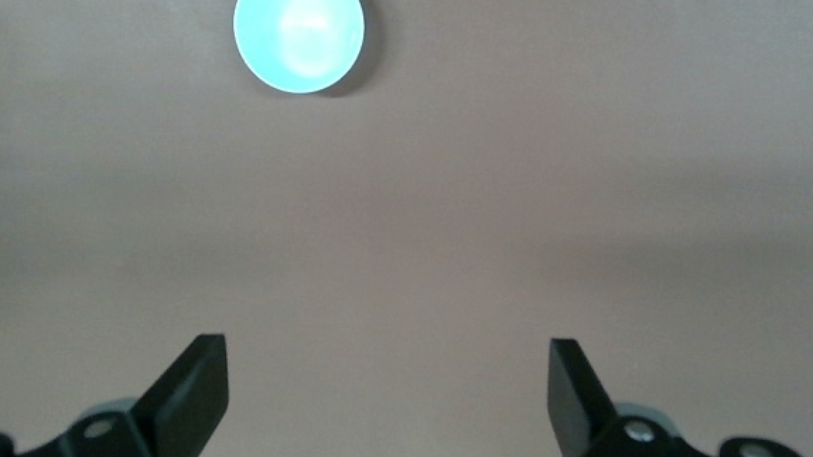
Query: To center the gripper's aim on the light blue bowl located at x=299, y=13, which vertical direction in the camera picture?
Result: up
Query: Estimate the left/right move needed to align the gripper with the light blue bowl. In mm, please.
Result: 111 mm left
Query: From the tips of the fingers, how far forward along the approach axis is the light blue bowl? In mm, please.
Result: 385 mm
